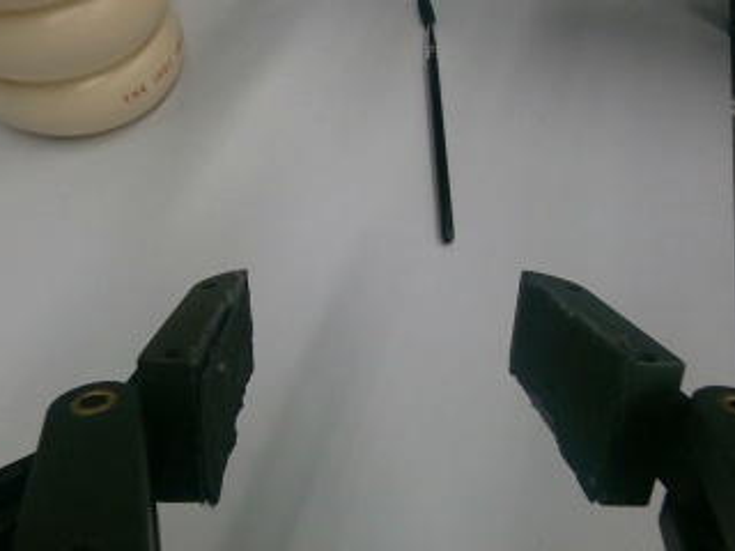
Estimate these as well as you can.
<question>Please determine how far apart the holder at column 63, row 60 and the spot at column 161, row 81 are. Give it in mm.</question>
<answer>46 millimeters.</answer>
<question>Which is the more faraway one, the holder at column 63, row 60 or the spot at column 717, row 297?</question>
<answer>The spot at column 717, row 297.</answer>
<question>Give the depth of the stick at column 439, row 138 relative to the camera. Give it in mm.</question>
<answer>253 millimeters.</answer>
<question>What's the depth to the spot at column 161, row 81? Give it in mm.</question>
<answer>229 millimeters.</answer>
